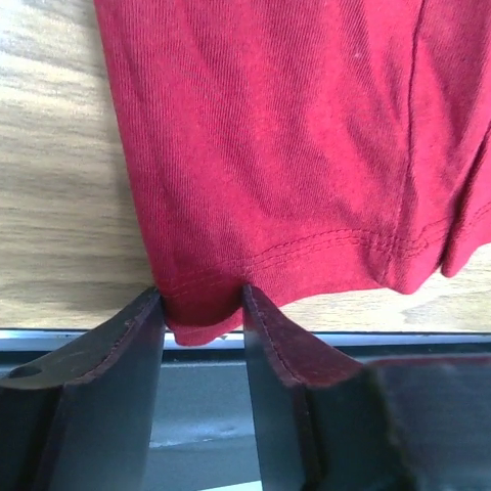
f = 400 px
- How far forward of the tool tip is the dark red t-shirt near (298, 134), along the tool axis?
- 2.2 centimeters
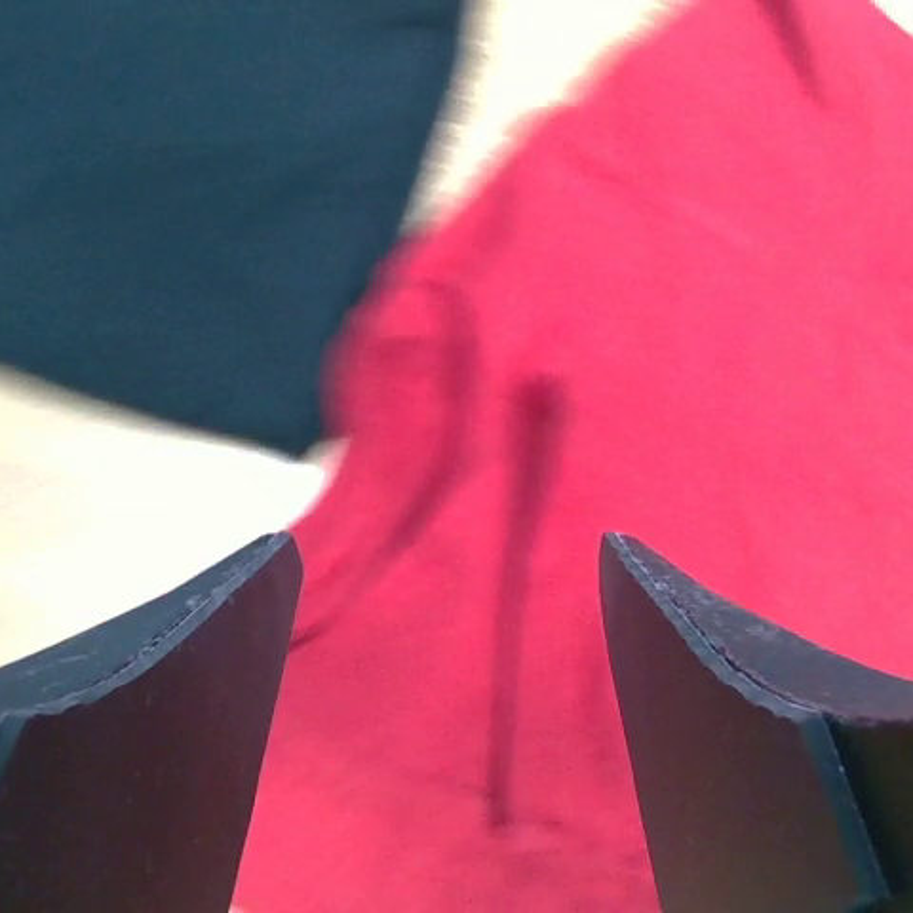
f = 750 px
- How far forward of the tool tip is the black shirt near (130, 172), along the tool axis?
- 18.8 centimeters
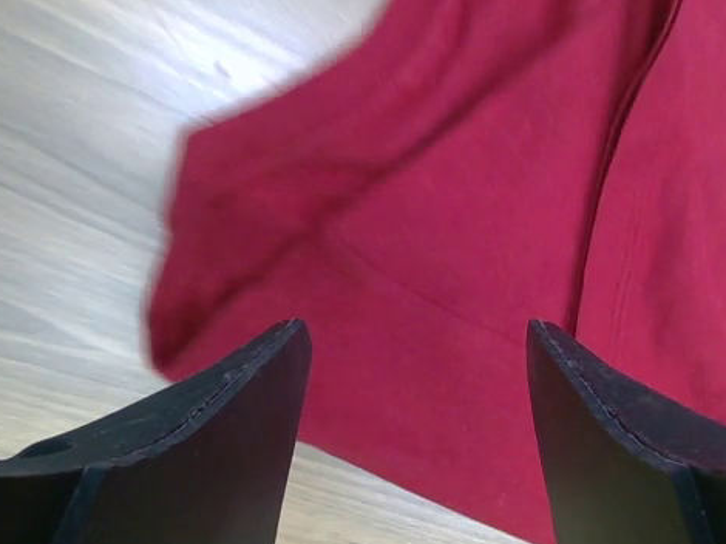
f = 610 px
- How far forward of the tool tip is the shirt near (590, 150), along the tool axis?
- 10.2 centimeters
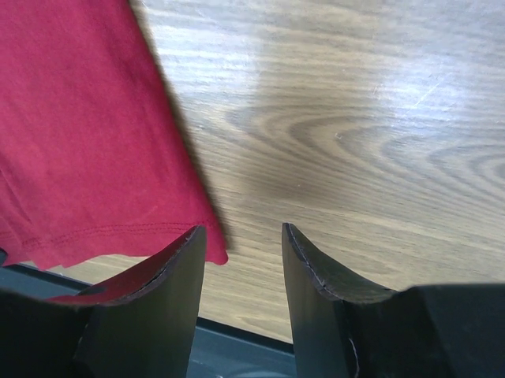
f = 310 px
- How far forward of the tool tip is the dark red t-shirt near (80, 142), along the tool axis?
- 4.6 centimeters
